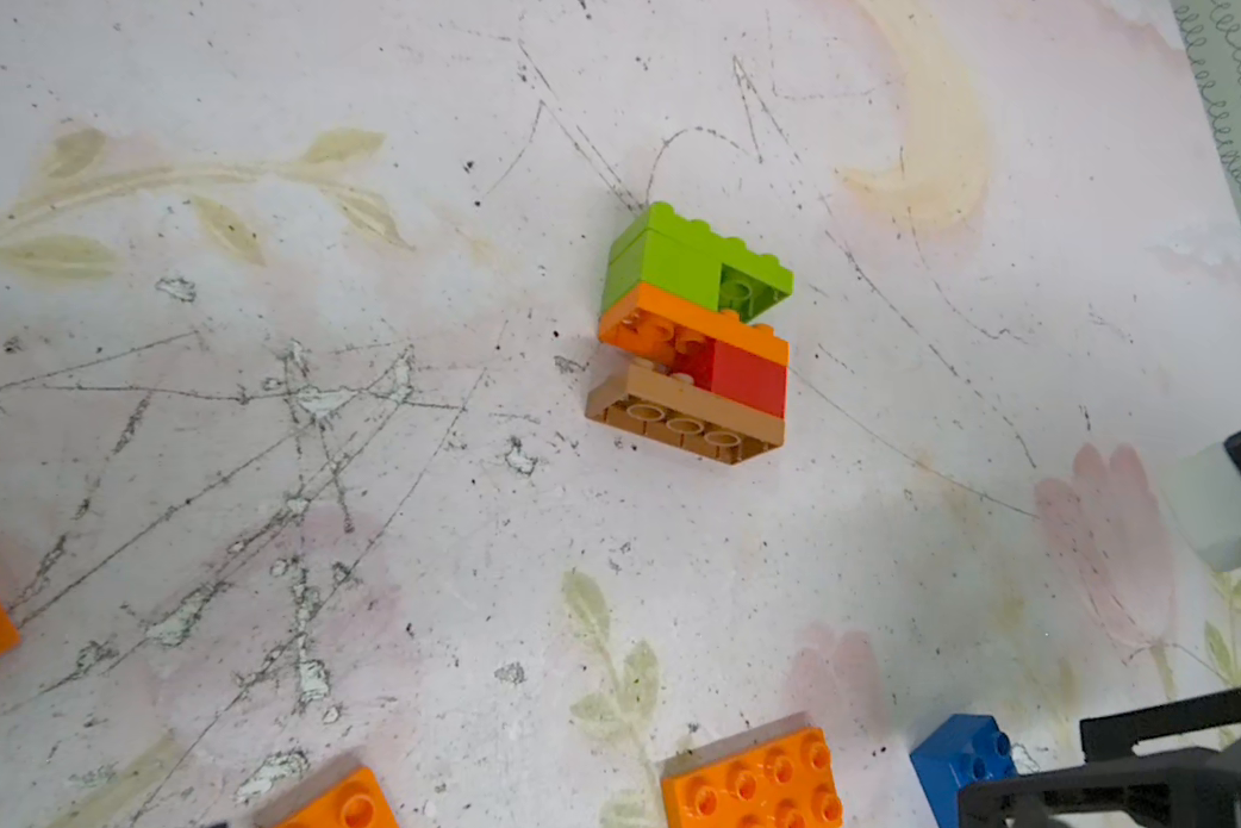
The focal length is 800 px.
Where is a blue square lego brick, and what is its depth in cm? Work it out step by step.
Position in the image: (958, 758)
Endpoints: (928, 798), (1001, 732)
Apparent span = √((1001 - 928)² + (798 - 732)²) = 98 px
Real span ≈ 3.8 cm
Depth = focal length × real span / apparent span = 800 × 3.8 / 98 = 31.0 cm
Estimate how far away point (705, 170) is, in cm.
34.2
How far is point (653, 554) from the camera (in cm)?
28.3
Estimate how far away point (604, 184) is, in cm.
31.4
